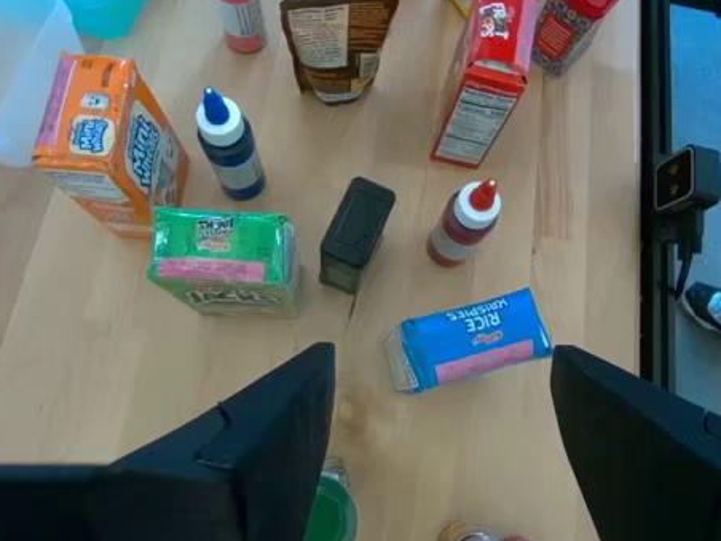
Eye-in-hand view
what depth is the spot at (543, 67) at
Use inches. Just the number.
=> 18.2
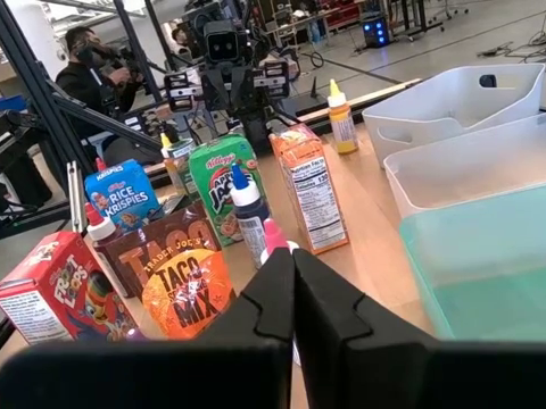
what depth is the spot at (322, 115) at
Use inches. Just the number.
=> 31.4
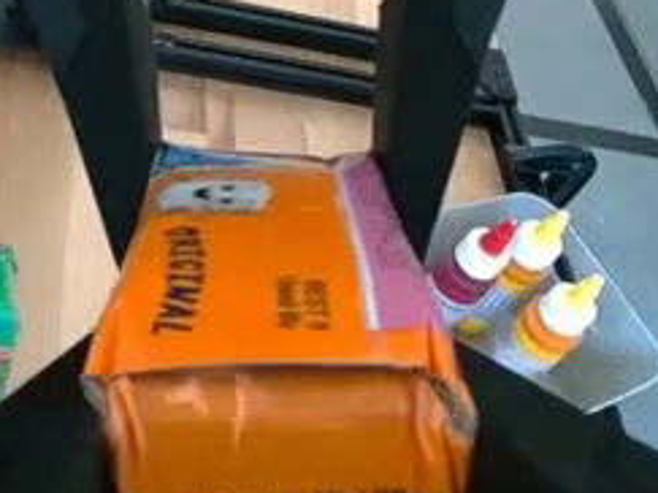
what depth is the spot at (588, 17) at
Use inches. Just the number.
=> 104.0
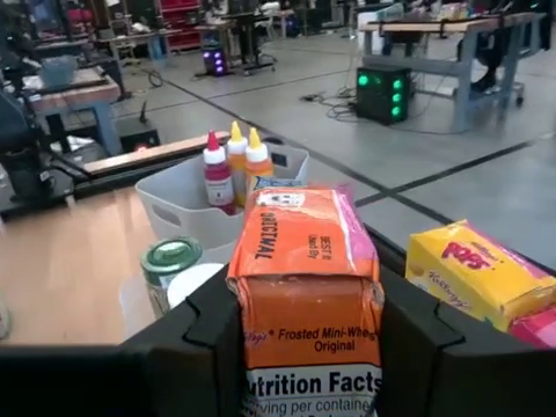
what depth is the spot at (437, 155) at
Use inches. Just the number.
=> 111.0
